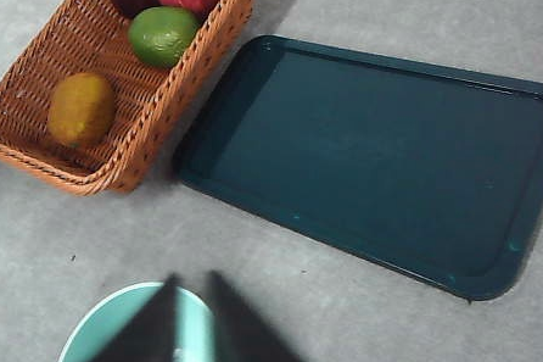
Reading the objects left to right like words in a sentence, does the green fruit at (164, 33) come before or after the golden fruit?

after

Of the gripper's right or left sides in the wrist camera view, which one lacks the golden fruit?

right

If a scanner read this picture from top to bottom, which of the green fruit at (164, 33) or the golden fruit would get scanned first?

the green fruit

If the camera rolled a full turn around its lens axis, which side of the image would the plate at (378, 161) be on, left or right?

right

If y counts upward from the bottom of the image, does max(y of the golden fruit, y of the green fruit at (164, 33)) equal the y of the golden fruit?

no

